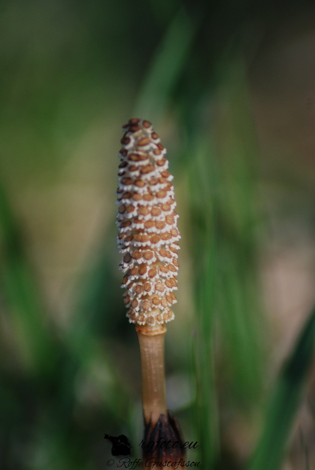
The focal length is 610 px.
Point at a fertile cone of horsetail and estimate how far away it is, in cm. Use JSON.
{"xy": [150, 267], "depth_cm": 8.4}
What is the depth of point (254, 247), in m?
0.114
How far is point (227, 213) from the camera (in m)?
0.119
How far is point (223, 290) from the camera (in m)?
0.106
